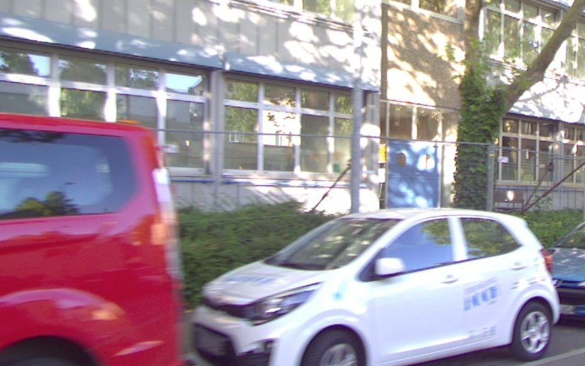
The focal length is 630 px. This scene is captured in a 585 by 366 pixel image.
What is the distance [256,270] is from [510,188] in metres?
14.4

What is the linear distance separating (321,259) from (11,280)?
246 cm

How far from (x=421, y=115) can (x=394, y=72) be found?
3598mm

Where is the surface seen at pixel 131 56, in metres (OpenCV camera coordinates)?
(-3.11, -2.39, 13.05)

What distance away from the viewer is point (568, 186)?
2063 centimetres

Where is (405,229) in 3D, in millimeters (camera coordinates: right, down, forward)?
(972, 378, 5268)

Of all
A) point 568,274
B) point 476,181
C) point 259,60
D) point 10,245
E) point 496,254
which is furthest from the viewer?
point 259,60

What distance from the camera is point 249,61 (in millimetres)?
13839

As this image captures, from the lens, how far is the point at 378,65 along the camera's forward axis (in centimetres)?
1615

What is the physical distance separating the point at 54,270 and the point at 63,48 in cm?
961

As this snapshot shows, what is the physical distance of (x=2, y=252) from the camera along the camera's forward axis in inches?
140

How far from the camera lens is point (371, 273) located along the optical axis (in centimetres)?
497

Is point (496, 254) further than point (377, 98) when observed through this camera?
No

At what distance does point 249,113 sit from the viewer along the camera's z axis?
47.2 feet

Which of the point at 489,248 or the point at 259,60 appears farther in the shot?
the point at 259,60

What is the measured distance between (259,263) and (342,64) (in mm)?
10713

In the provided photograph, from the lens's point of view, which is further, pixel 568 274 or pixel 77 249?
pixel 568 274

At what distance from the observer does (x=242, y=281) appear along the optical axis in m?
5.11

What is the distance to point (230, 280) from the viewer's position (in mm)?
5241

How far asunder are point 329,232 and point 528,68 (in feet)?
31.2

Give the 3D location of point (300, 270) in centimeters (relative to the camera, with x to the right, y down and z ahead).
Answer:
(8, 67, 503)

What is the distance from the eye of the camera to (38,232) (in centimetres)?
371

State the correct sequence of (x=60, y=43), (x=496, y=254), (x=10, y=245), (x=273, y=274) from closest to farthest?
(x=10, y=245) → (x=273, y=274) → (x=496, y=254) → (x=60, y=43)
